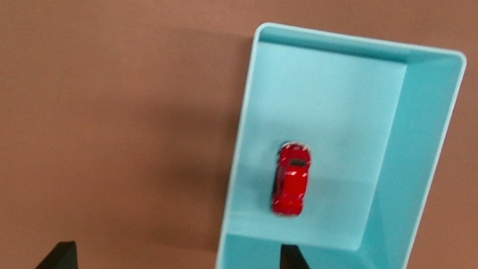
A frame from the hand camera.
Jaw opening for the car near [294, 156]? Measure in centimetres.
roughly 4.3 centimetres

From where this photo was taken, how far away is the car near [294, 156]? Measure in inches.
Somewhere near 18.6 inches.

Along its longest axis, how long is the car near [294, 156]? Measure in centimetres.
I'd say 10.3 centimetres.

